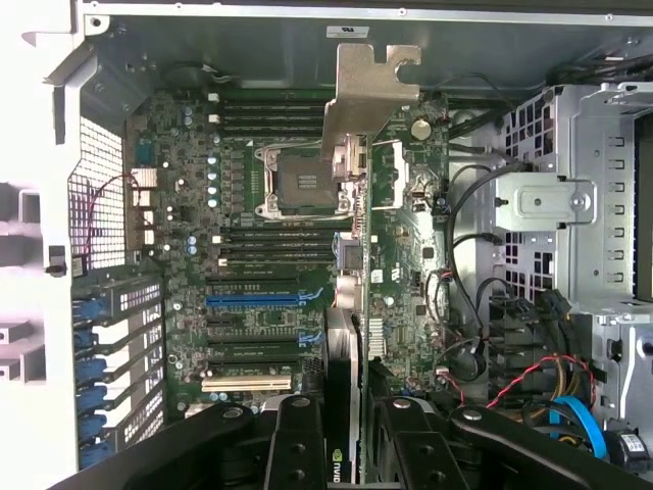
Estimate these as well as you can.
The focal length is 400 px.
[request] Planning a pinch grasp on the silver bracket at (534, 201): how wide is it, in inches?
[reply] approx. 1.9 inches
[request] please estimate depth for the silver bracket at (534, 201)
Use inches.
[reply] approx. 12.9 inches
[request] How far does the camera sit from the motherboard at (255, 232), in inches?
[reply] approx. 15.5 inches
